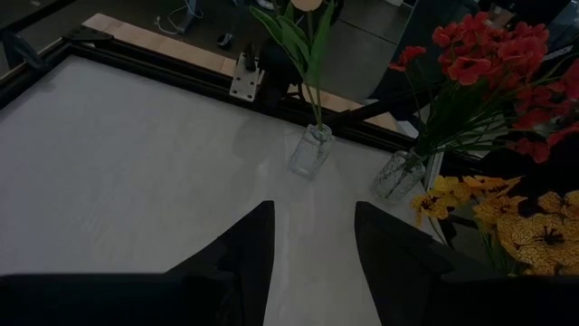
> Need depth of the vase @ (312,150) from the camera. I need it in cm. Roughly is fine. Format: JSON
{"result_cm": 49}
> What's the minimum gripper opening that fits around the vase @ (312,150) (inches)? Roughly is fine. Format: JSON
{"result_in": 2}
